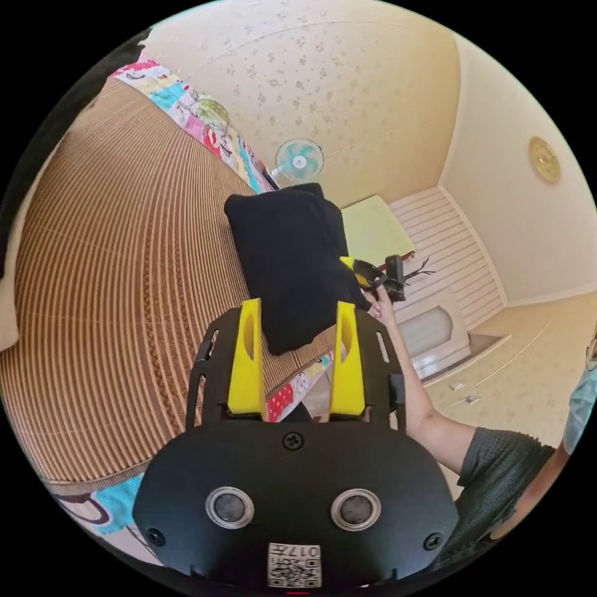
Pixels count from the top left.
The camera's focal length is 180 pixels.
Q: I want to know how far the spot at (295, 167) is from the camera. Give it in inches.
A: 46.9 in.
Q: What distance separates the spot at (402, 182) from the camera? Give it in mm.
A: 2008 mm.
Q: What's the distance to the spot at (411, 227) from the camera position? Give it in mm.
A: 2320 mm.
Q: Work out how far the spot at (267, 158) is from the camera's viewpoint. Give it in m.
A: 1.273 m.
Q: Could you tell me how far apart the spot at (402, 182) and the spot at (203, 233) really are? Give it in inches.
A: 115.9 in.
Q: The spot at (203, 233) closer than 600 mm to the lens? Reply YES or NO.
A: YES.
